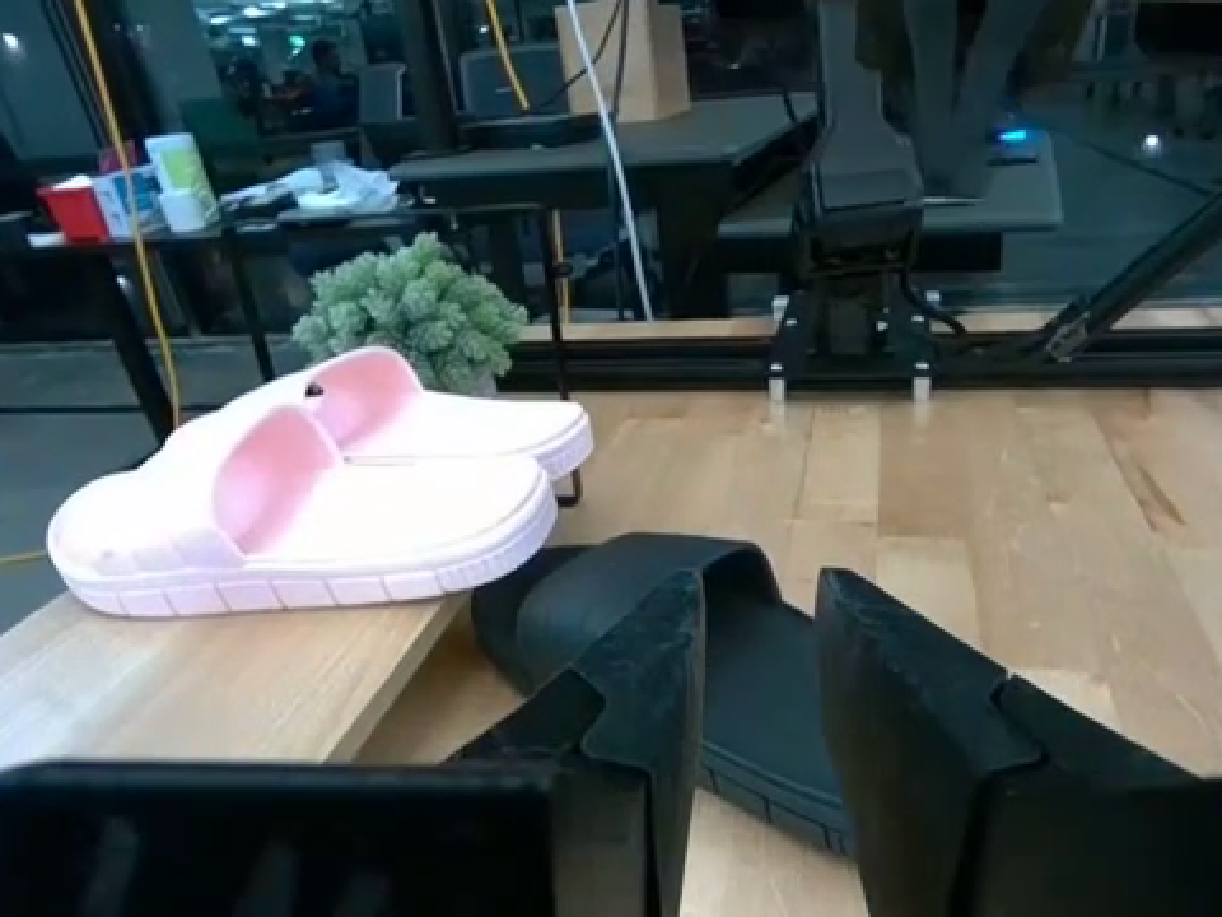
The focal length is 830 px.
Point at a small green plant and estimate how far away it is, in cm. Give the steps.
Position in the image: (400, 301)
Opposite edges: (312, 283), (520, 332)
Span in pixels = √((520 − 312)² + (332 − 283)²) = 214 px
Real span ≈ 14.2 cm
Distance = focal length × real span / span in pixels = 830 × 14.2 / 214 = 55.1 cm
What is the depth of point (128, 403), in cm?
325.2
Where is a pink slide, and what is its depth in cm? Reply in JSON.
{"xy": [248, 526], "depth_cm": 37.0}
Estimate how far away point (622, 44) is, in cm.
104.9
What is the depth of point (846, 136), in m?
0.56
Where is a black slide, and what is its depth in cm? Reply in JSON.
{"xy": [558, 602], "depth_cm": 33.9}
